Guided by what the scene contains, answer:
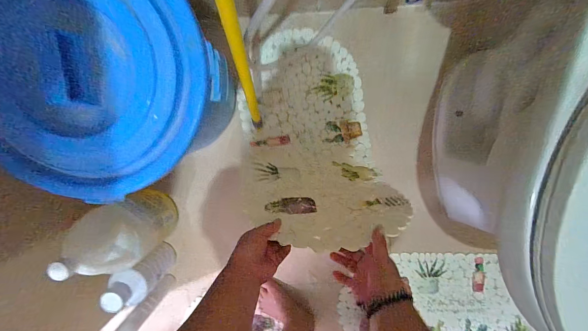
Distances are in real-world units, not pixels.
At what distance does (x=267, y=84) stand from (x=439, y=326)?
2.776 feet

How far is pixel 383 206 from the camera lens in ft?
1.696

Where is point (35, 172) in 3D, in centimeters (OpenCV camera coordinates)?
(-35.4, 0.9, 38.1)

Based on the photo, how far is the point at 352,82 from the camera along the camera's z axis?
2.355 ft

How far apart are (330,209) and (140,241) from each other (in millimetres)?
441

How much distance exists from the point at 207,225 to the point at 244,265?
452 mm

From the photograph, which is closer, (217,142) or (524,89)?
(524,89)

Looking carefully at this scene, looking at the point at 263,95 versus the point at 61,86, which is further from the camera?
the point at 263,95

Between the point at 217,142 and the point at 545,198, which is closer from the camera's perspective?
the point at 545,198

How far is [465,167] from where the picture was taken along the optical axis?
2.250 ft

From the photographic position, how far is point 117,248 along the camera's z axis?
59.6 cm

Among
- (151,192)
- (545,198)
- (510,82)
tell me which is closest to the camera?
(545,198)

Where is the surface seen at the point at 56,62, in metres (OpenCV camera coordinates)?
(-0.321, -0.140, 0.377)

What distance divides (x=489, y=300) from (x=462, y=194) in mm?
347

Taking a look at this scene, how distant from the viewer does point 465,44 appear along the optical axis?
2.087ft

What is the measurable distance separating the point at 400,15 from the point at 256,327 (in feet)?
3.075

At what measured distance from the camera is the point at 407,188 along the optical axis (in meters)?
0.778

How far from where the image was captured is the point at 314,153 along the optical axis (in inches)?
27.18

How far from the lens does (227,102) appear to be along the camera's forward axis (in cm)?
72.5

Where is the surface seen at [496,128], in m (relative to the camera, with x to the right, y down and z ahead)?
(0.444, -0.081, 0.608)

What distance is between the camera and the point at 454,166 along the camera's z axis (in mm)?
706

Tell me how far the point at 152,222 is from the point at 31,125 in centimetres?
34.9

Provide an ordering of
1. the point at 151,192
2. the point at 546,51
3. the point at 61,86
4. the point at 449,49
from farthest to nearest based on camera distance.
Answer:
the point at 151,192 > the point at 449,49 > the point at 546,51 > the point at 61,86
